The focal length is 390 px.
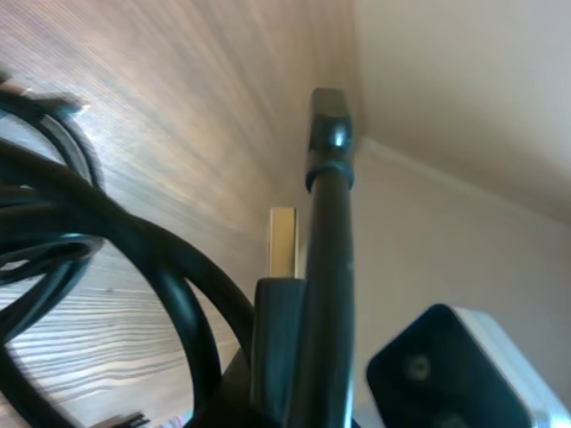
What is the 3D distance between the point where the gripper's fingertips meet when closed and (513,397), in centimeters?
6.4

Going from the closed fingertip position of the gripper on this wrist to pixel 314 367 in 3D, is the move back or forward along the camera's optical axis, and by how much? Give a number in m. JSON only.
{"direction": "back", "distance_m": 0.039}

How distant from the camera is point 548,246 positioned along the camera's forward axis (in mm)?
879

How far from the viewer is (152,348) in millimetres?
548

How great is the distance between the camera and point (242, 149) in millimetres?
508

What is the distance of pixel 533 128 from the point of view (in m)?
0.647

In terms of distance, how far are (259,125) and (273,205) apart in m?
0.199

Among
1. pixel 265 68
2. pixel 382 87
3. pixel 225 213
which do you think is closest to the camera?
pixel 265 68

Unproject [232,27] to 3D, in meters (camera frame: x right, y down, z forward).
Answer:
(-0.053, -0.185, 0.382)

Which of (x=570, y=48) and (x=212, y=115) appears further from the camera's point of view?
(x=570, y=48)

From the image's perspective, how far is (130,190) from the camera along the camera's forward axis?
14.24 inches

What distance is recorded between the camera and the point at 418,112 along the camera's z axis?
0.788m

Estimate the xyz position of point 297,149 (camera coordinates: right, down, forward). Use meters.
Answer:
(0.021, -0.112, 0.669)

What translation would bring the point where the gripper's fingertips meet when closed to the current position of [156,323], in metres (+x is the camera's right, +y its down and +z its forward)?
(-0.175, 0.117, 0.429)

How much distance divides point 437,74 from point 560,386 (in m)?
0.700

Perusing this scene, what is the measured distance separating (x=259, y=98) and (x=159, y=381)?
0.475 m

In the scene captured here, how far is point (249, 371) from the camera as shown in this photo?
0.073 meters

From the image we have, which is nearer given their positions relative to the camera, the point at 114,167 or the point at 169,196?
the point at 114,167

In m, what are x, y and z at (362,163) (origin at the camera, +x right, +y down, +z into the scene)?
(0.202, -0.133, 1.023)

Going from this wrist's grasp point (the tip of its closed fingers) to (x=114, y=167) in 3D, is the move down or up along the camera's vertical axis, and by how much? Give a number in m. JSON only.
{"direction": "up", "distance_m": 0.075}

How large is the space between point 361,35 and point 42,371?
0.647 m

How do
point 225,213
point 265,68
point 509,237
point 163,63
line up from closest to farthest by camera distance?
point 163,63, point 265,68, point 225,213, point 509,237

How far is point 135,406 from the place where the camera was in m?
0.585

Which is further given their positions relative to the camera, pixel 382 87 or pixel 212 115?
pixel 382 87

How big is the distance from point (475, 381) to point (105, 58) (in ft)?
0.972

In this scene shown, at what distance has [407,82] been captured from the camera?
0.710 meters

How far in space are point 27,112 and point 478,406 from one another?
285 millimetres
